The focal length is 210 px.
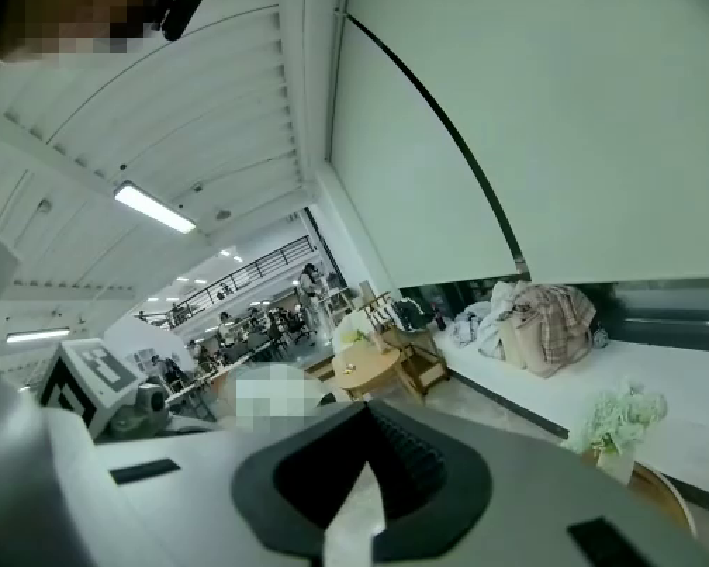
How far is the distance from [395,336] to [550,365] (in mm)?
1121

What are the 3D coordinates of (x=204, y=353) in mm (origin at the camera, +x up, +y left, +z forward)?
(-1320, 2935, 3552)

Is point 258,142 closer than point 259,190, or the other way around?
point 258,142

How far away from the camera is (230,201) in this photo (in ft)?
9.18

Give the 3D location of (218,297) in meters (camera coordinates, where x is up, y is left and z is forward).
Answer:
(-0.254, 2.773, 3.955)

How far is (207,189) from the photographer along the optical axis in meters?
2.28

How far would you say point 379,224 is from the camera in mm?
2134

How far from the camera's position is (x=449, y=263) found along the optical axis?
130.3 centimetres

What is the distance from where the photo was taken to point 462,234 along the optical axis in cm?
106.9

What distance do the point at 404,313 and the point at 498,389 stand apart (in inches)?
31.49

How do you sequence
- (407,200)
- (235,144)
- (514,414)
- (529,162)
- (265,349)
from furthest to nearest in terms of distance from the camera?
(265,349) > (235,144) > (407,200) > (514,414) > (529,162)

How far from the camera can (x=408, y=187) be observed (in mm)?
1335

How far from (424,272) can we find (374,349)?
30.32 inches

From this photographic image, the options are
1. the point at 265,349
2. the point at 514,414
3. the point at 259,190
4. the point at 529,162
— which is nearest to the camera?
the point at 529,162

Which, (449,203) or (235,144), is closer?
(449,203)

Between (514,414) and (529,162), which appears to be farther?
(514,414)

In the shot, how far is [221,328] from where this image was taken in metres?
3.82

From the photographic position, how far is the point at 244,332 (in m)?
4.05

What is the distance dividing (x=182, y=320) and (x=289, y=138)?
4.04m

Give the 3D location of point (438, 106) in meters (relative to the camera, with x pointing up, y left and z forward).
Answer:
(0.826, -0.370, 0.787)

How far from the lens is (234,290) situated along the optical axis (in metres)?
4.10

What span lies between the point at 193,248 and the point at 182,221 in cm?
139.6

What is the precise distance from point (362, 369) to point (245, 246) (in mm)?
3863
